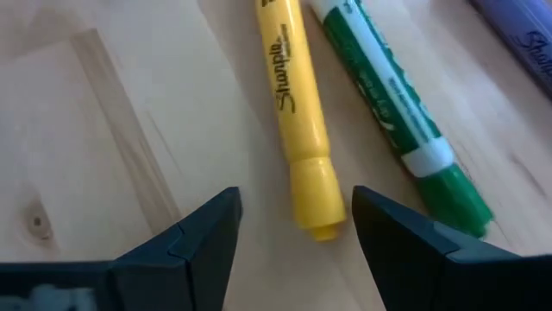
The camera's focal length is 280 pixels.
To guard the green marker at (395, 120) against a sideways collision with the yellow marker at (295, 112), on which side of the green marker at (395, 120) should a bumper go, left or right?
left
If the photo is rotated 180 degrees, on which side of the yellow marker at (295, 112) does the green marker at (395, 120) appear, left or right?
left
